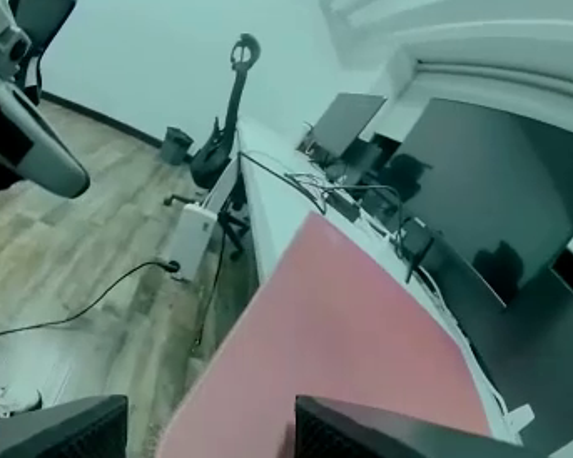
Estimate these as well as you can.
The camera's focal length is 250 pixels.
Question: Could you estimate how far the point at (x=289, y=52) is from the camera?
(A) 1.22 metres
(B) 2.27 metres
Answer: (B)

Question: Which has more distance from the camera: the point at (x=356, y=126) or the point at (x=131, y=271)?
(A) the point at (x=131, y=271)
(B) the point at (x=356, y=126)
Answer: (B)

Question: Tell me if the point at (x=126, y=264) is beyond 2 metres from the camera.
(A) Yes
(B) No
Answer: (B)

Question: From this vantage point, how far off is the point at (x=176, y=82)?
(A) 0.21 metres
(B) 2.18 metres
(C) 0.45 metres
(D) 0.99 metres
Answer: (B)

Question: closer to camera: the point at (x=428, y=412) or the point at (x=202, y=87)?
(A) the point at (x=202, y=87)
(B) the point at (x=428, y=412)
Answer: (B)

